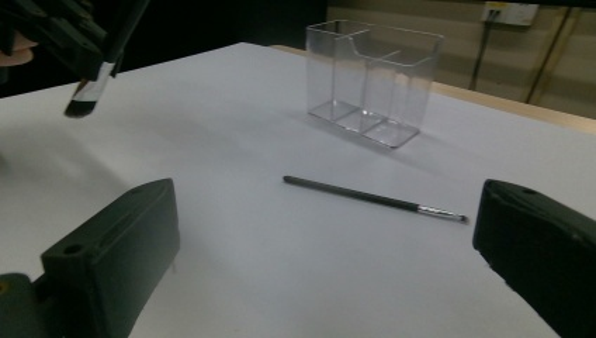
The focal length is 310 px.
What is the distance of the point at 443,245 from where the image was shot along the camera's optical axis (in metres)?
0.21

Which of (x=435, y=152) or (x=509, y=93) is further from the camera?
(x=509, y=93)

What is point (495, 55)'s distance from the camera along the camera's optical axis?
1.25 metres

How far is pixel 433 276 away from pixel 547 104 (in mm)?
1406

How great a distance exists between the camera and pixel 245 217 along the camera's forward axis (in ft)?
0.78

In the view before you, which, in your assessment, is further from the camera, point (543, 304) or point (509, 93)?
point (509, 93)

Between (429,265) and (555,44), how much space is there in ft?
4.46

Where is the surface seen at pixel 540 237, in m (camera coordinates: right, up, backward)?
(0.054, -0.015, -0.068)

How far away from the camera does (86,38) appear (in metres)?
0.20

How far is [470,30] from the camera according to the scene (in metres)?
1.26

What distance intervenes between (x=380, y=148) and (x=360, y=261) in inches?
5.70

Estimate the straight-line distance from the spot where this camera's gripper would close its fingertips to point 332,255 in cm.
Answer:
10.8

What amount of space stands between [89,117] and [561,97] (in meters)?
1.52

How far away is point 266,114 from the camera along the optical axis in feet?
1.25

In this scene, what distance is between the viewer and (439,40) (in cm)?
28.2

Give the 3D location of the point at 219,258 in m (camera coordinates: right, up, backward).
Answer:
(-0.052, -0.061, -0.206)

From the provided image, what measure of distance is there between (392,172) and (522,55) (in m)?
1.29

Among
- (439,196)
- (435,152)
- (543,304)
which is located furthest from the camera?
(435,152)

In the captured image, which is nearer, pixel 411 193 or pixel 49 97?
pixel 411 193

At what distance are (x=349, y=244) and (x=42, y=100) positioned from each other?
481mm

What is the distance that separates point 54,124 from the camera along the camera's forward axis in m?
0.37

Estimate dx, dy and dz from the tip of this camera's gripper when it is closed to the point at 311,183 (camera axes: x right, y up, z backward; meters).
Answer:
(0.003, -0.007, -0.151)

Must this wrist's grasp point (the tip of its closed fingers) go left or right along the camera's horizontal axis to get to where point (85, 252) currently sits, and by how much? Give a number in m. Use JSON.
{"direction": "left", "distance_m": 0.047}

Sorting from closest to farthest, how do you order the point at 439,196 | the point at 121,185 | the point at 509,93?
the point at 439,196
the point at 121,185
the point at 509,93

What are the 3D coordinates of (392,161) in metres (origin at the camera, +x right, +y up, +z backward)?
(0.092, 0.007, -0.294)

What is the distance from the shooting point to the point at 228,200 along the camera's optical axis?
25.3 cm

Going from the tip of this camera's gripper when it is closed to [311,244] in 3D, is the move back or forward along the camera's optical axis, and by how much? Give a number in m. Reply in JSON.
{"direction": "forward", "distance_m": 0.102}
